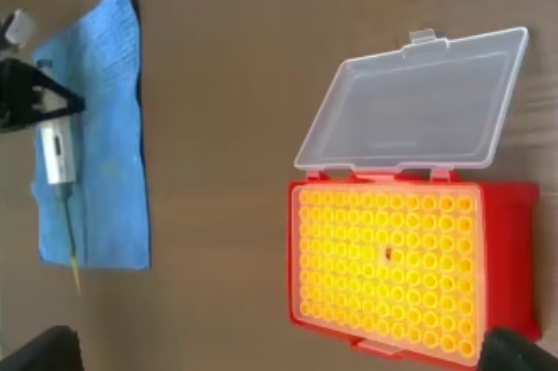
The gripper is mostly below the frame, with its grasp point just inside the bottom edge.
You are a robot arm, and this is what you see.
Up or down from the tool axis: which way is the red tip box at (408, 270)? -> down
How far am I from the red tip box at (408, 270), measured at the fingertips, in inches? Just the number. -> 7.3
